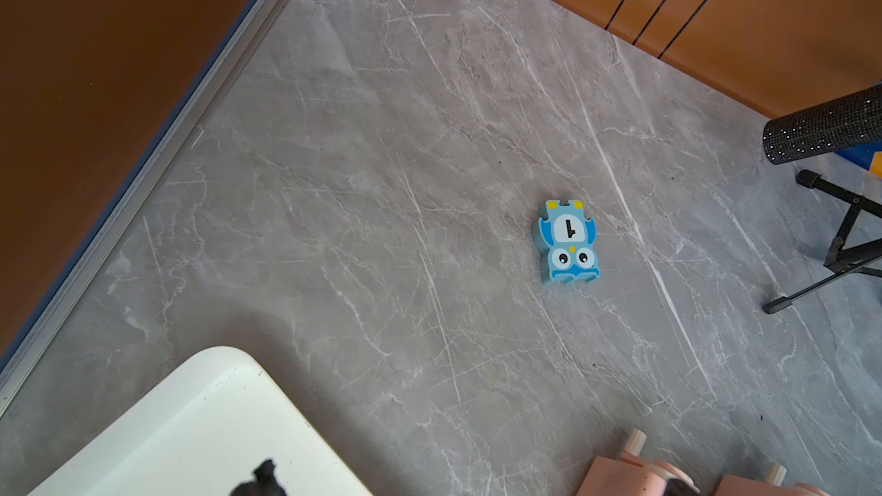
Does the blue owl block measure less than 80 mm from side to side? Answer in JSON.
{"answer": true}

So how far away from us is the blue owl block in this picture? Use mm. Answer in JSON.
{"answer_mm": 342}

